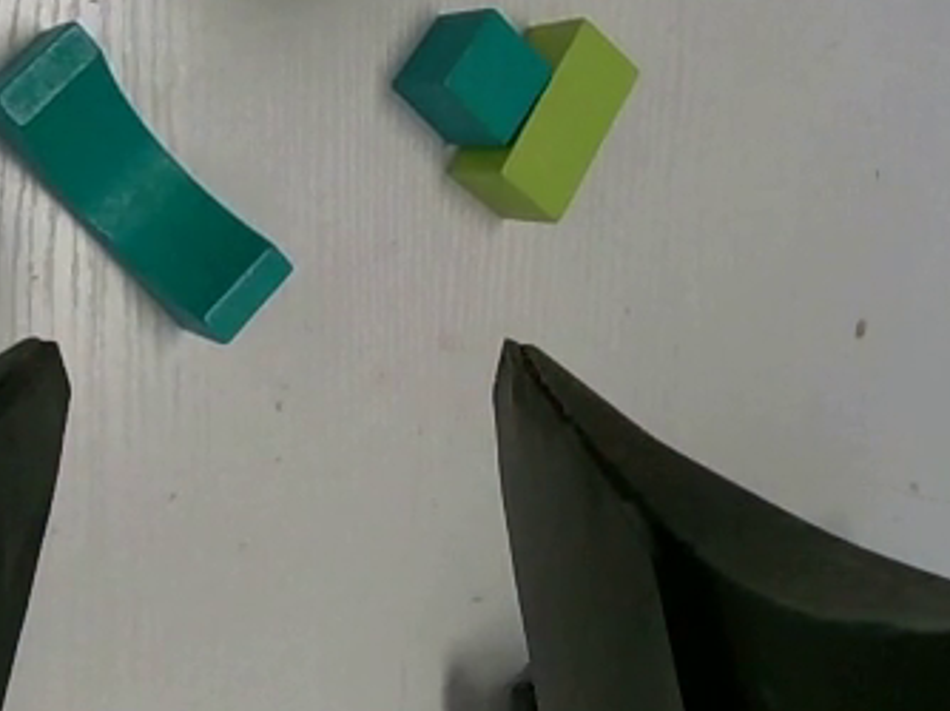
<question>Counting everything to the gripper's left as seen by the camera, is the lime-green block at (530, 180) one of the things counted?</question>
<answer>no</answer>
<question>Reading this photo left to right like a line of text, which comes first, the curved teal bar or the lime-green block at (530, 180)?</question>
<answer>the curved teal bar</answer>
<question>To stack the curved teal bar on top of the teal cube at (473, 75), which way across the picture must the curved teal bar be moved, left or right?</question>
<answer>right</answer>
